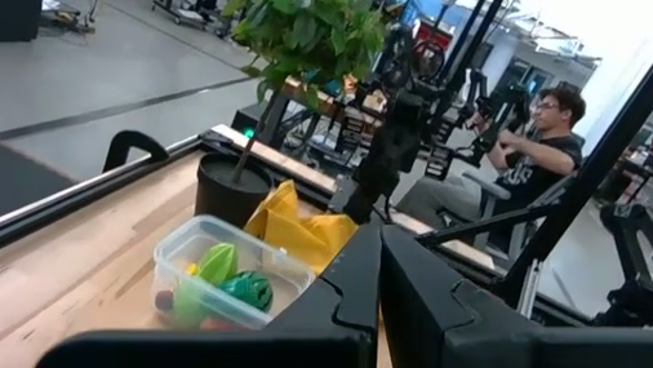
* **farther from viewpoint the spot at pixel (301, 227) vs the spot at pixel (8, 279):** The spot at pixel (301, 227)
* **the spot at pixel (8, 279) / the spot at pixel (642, 270) distance:** 1042 millimetres
* **camera-to-spot at pixel (251, 13) distance:** 514 millimetres
* **nearer item, the spot at pixel (642, 270) vs the spot at pixel (151, 98):** The spot at pixel (642, 270)
* **sensor-to-spot at pixel (236, 122) distance:** 2486 millimetres
* **Euclidean distance the spot at pixel (151, 98) to the spot at pixel (301, 227):** 2863 millimetres
* **the spot at pixel (590, 244) depth (from camera):** 4400 millimetres
